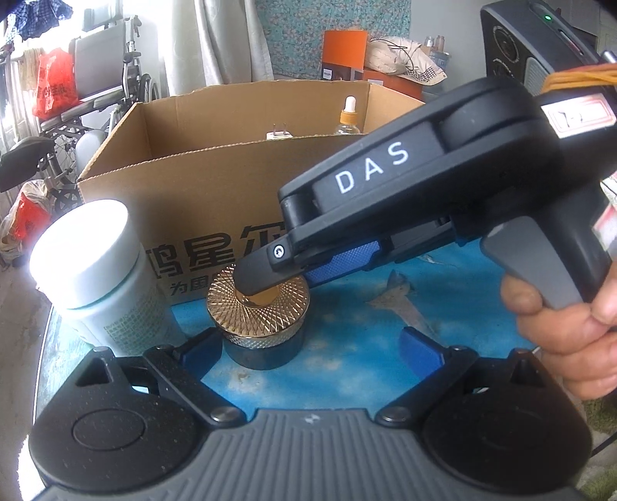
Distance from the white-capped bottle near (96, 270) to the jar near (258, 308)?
Around 87 mm, point to point.
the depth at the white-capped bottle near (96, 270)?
I'd say 88 mm.
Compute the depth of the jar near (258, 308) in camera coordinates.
It's roughly 153 mm from the lens.
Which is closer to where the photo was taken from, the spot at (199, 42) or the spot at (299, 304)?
The spot at (299, 304).
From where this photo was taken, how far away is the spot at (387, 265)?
Estimated at 250 mm.
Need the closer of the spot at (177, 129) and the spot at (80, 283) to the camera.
Closer: the spot at (80, 283)
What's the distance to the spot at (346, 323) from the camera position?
It's roughly 205 mm from the lens.
